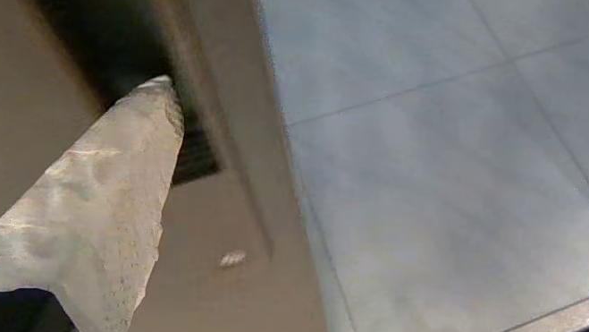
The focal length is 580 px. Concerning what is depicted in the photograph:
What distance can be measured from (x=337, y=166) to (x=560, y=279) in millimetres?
513

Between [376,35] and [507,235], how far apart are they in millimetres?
592

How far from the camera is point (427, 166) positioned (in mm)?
1252

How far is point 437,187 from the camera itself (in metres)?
1.227

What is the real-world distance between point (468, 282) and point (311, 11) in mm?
785

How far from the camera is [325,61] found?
1409 mm

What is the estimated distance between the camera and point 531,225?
1.167 m

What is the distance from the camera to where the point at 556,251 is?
3.726ft

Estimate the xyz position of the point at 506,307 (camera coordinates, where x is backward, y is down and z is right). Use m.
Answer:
(-1.101, 0.272, 0.410)

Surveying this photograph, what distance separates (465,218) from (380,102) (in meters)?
0.338

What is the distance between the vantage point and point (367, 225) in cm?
120.4

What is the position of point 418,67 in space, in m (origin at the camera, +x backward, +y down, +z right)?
(-1.377, -0.241, 0.303)

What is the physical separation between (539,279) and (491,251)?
10.6 cm

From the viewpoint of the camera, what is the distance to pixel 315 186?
1.255 m

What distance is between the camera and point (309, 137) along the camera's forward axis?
1.312 m

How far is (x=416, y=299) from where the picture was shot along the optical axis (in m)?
1.127

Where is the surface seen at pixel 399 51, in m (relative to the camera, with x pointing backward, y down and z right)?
(-1.404, -0.285, 0.260)
